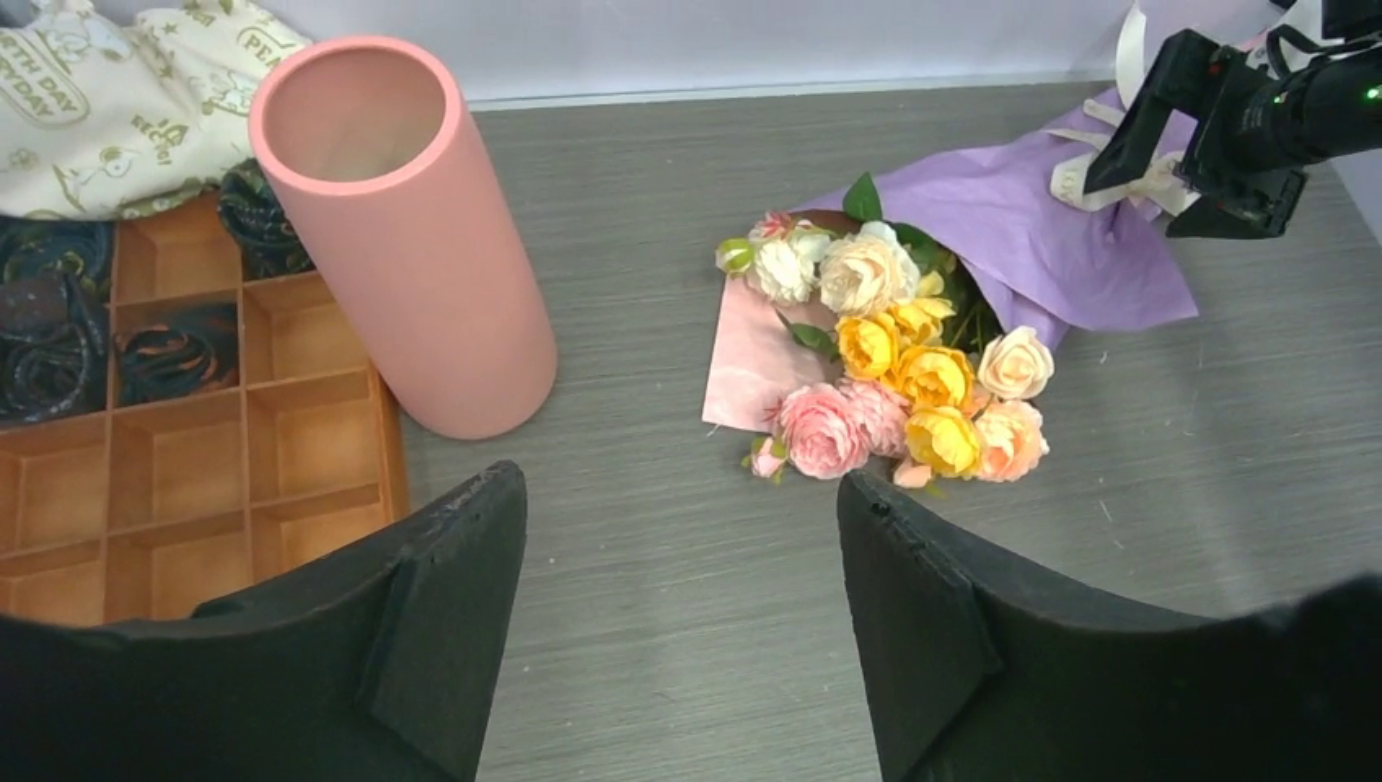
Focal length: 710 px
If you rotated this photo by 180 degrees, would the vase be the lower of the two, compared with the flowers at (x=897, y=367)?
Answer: Yes.
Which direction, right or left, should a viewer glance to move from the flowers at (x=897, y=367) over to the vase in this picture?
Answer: Left.
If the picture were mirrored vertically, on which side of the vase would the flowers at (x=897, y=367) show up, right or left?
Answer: Right.
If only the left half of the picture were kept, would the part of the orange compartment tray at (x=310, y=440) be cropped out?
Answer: No.
